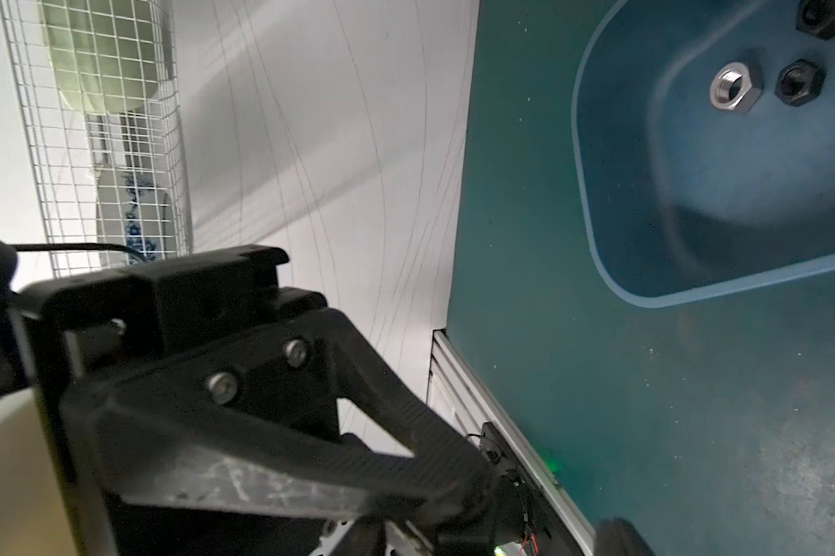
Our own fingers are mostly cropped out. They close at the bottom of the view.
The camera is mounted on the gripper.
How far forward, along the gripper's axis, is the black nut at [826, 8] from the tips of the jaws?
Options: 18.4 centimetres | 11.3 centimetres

18.4 centimetres

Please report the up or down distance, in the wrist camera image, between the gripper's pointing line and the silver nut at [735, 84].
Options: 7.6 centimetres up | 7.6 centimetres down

7.6 centimetres up

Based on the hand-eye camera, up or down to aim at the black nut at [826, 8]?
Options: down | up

up

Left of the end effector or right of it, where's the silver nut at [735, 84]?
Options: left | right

right

